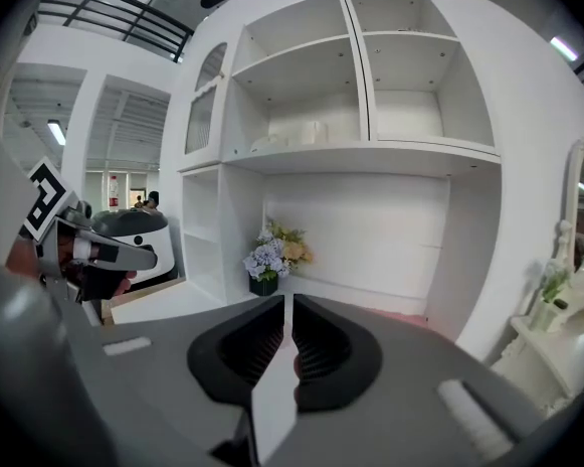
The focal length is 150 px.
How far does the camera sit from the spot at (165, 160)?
About 1054 mm.
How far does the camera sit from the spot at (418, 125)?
About 327 mm.
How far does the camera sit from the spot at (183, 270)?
About 1082 mm.
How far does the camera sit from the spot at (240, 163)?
About 420 mm.
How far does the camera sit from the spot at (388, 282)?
About 474 mm.
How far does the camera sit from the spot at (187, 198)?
About 557 mm.
